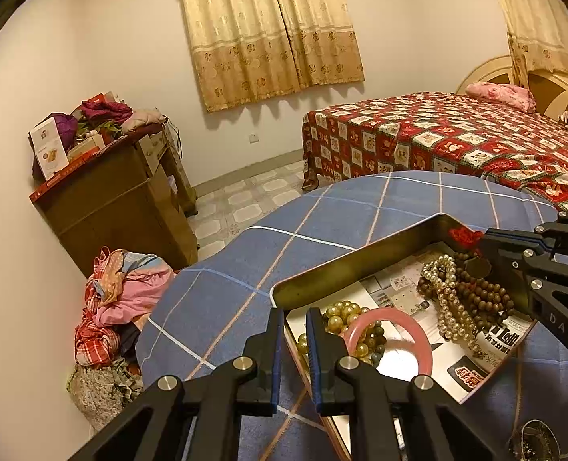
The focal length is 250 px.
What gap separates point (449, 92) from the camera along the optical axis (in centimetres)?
194.4

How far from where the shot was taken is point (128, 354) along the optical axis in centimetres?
75.9

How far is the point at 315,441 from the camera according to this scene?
0.121 meters

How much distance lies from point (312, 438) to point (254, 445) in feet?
0.137

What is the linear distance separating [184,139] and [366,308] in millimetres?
2134

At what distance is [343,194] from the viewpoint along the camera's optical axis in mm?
367

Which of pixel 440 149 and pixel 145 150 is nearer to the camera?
pixel 440 149

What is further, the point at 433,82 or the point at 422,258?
the point at 433,82

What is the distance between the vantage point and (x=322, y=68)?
1861mm

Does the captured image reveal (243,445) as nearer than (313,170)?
Yes

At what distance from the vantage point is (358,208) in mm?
332

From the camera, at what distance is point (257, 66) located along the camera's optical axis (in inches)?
68.00

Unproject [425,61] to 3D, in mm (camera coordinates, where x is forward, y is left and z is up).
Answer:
(2021, -1616, 2050)

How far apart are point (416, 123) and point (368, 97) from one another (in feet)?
6.128

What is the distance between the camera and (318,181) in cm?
158.2

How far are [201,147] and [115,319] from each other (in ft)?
5.421

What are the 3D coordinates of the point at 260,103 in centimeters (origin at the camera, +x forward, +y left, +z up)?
(197.6, 21.1, 113.7)

